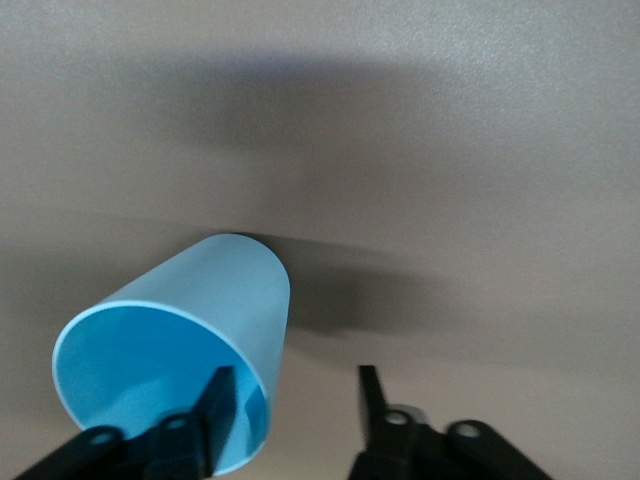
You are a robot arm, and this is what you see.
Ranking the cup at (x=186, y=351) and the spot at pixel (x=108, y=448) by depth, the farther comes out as the cup at (x=186, y=351).
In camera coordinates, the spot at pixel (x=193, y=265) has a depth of 15.0 centimeters.
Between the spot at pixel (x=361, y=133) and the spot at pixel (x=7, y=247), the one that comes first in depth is the spot at pixel (x=361, y=133).
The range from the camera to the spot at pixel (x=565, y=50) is 14.8 centimeters.
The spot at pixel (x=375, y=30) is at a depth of 15.3 centimeters.
